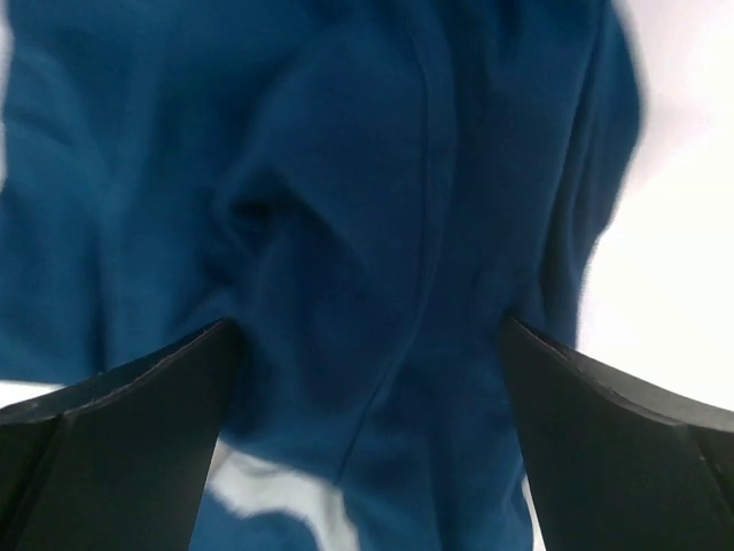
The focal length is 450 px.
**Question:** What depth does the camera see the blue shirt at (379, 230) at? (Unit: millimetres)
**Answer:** About 137 mm from the camera.

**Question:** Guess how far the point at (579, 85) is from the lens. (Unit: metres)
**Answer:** About 0.119 m from the camera.

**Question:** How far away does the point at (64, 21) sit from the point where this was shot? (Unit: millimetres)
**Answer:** 140 mm from the camera.

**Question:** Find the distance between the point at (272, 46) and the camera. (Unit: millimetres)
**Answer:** Looks like 131 mm.

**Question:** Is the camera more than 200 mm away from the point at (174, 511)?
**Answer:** No.

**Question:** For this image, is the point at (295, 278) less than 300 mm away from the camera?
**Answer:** Yes.

